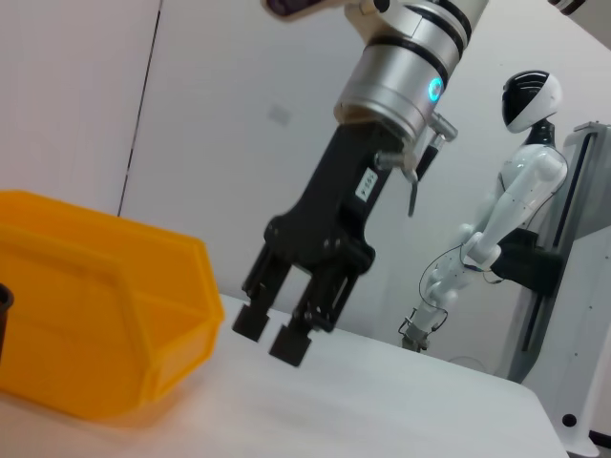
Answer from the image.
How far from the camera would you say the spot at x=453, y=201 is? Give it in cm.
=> 226.2 centimeters.
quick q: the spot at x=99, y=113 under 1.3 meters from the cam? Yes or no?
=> Yes.
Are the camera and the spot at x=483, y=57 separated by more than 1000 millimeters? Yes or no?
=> Yes.
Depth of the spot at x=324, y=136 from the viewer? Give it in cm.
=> 77.9 centimeters.
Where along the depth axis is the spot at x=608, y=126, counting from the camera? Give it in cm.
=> 177.1 centimeters.
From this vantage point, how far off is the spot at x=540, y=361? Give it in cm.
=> 184.6 centimeters.
